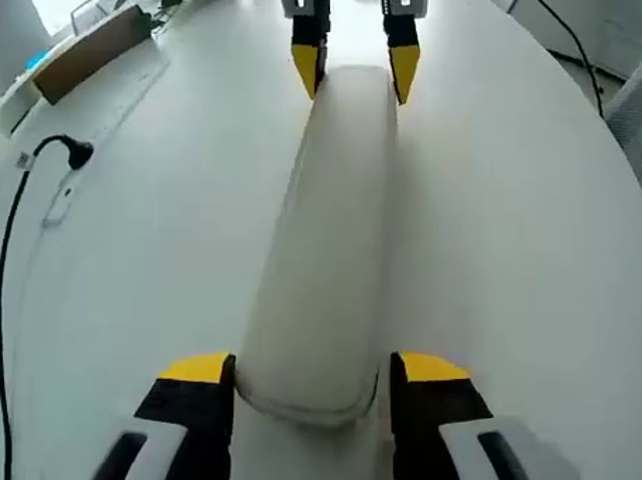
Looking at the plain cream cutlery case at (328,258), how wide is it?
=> 5.0 centimetres.
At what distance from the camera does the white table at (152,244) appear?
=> 18.6 centimetres.
